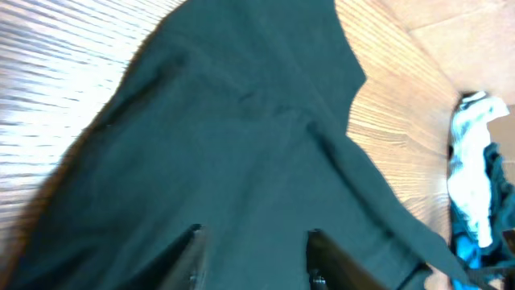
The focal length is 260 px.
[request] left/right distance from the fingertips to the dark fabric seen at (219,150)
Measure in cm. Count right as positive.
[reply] -2.5
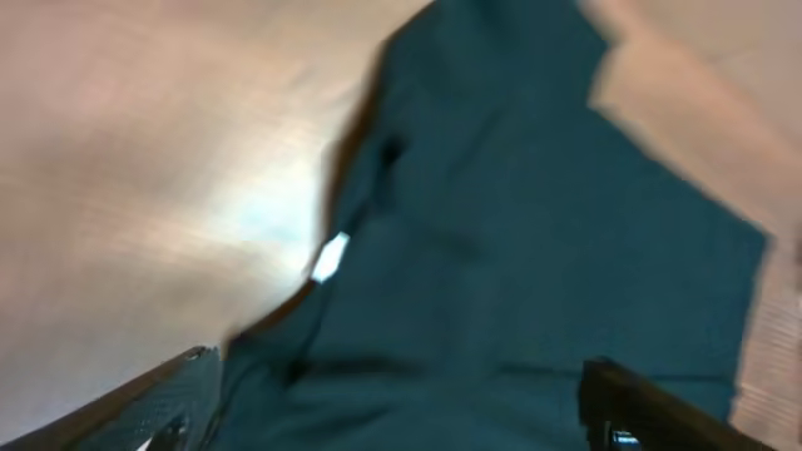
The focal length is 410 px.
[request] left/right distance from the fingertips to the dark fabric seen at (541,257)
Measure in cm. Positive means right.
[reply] 13.1
